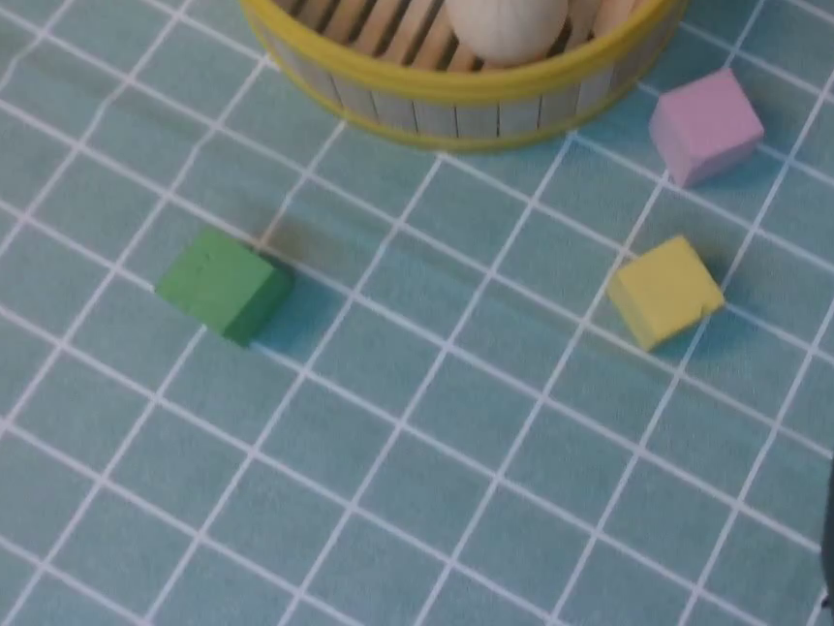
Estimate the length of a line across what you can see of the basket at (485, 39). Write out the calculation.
Physical size: about 18.1 cm
Opposite edges: (259, 39), (667, 39)
Apparent size = 667 - 259 = 408 px
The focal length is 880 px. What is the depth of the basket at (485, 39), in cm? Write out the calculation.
Depth = focal length * physical size / apparent size = 880 * 18.1 / 408 = 39.0 cm
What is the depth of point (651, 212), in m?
0.408
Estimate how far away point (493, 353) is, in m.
0.389
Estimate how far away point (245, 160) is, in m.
0.405
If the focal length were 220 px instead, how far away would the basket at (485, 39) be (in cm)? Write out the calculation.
Depth = focal length * physical size / apparent size = 220 * 18.1 / 408 = 9.8 cm
